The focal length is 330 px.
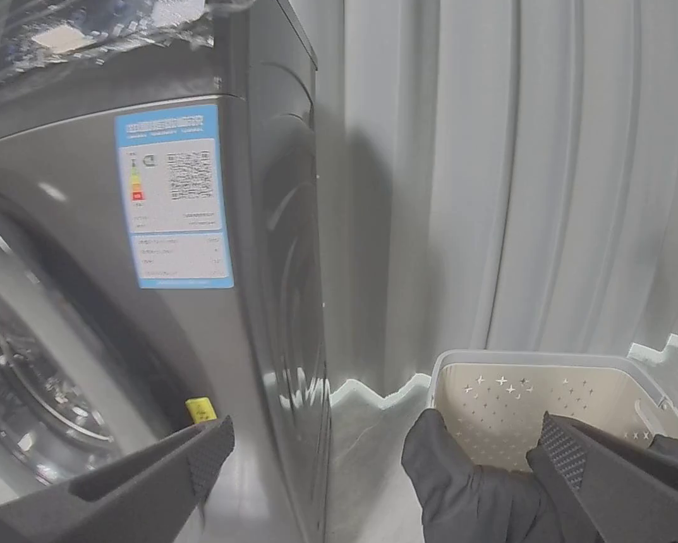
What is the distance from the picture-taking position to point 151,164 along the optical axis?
180 millimetres

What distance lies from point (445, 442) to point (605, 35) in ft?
3.289

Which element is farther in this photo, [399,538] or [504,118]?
[504,118]

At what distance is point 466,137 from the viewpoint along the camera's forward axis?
0.683 metres

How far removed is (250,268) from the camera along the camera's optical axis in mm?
216

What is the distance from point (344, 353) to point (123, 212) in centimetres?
78.8

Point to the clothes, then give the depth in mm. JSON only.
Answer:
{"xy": [496, 517], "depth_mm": 288}

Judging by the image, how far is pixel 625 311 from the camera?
81.7cm

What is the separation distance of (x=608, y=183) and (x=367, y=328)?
760mm

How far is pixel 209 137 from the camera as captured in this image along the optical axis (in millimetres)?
174

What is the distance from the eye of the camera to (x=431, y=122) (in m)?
0.698

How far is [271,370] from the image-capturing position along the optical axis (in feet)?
0.841

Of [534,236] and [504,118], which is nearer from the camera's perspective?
[504,118]

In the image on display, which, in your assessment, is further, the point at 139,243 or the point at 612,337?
the point at 612,337

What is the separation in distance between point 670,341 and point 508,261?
3.061ft

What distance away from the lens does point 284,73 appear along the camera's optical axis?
0.946 feet

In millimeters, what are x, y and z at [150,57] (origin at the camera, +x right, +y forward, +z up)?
(-111, 153, 119)

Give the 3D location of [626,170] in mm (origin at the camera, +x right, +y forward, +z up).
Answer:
(754, 648, 265)
